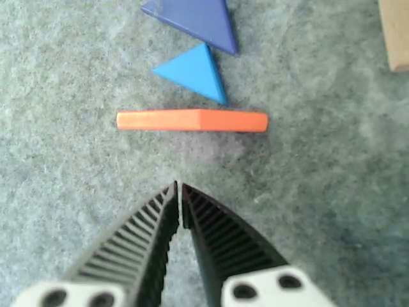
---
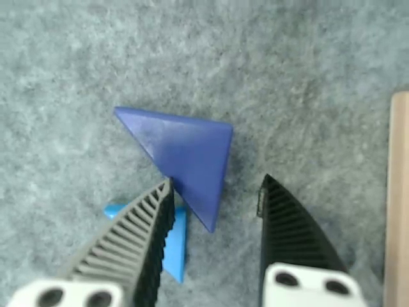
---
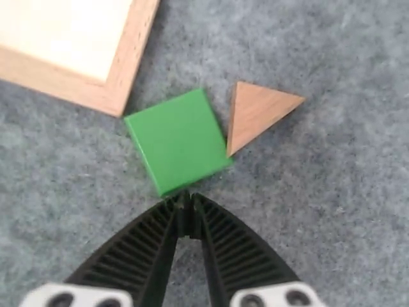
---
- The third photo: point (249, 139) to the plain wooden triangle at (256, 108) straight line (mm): 14
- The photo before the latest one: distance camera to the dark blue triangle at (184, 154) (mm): 106
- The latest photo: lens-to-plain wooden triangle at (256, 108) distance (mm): 126
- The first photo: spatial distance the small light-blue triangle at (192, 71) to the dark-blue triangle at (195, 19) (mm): 30
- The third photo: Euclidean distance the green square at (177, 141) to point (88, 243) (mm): 57
